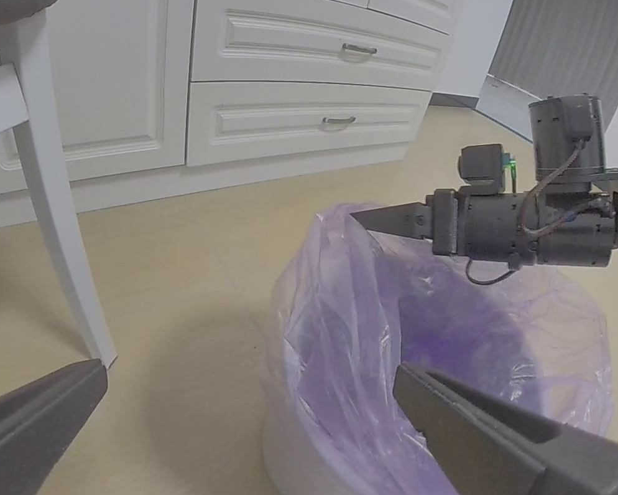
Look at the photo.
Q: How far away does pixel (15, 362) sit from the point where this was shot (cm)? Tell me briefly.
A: The distance from the camera to pixel (15, 362) is 32.1 cm.
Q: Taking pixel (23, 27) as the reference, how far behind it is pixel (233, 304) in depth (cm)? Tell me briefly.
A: The depth gap between pixel (23, 27) and the farther pixel (233, 304) is 40.3 cm.
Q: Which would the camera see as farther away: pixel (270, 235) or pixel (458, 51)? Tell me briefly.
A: Of pixel (270, 235) and pixel (458, 51), the more remote from the camera is pixel (458, 51).
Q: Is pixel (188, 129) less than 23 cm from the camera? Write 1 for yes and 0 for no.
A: 0
